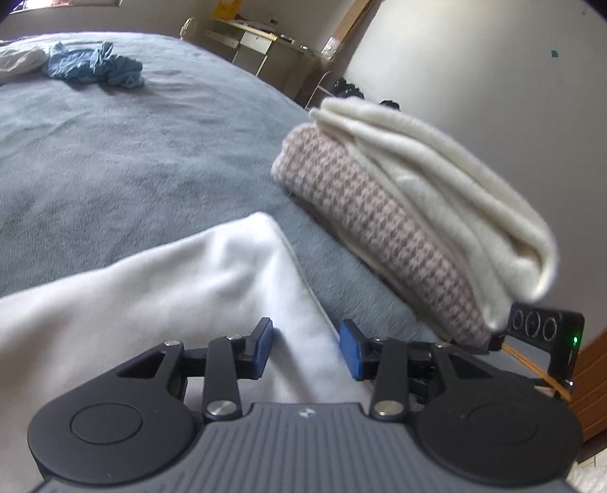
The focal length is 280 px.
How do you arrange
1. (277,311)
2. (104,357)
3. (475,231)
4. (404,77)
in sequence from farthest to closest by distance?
1. (404,77)
2. (475,231)
3. (277,311)
4. (104,357)

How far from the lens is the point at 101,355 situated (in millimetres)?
102

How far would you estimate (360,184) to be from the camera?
11.03 inches

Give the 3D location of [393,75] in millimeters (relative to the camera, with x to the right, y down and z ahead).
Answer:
(553, -1160, 1429)

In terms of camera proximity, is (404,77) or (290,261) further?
(404,77)

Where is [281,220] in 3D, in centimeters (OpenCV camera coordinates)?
(-2.5, -4.3, 29.7)

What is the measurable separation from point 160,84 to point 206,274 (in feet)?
1.657

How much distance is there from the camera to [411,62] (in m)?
1.333

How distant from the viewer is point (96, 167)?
0.219 m

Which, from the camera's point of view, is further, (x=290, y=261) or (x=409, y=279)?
(x=409, y=279)

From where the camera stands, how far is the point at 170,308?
0.134 metres

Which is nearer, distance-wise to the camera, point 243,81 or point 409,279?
point 409,279

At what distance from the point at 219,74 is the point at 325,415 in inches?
33.42

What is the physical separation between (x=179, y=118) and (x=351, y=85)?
55.65 inches

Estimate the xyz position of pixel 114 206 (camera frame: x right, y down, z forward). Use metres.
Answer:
(-0.163, -0.047, 0.200)

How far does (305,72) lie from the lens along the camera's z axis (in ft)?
5.237

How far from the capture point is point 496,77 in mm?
1066

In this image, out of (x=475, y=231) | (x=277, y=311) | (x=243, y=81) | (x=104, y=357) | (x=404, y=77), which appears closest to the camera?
(x=104, y=357)

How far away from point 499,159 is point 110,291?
5.674 ft

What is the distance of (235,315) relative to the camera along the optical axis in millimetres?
152

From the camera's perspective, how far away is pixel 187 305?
0.461 ft

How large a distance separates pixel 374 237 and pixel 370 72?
1744 mm

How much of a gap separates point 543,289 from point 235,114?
0.532 metres
